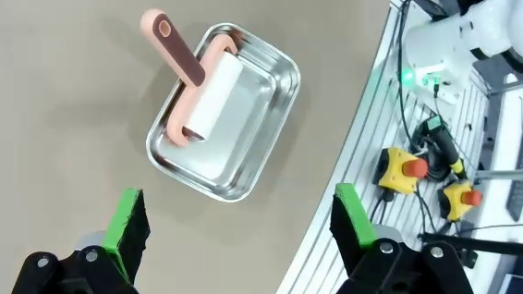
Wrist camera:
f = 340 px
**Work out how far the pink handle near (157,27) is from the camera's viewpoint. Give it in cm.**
26.3

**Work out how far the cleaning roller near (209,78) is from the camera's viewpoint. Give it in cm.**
36.6

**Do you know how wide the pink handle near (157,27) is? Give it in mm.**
24

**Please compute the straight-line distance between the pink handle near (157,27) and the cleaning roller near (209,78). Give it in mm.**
114

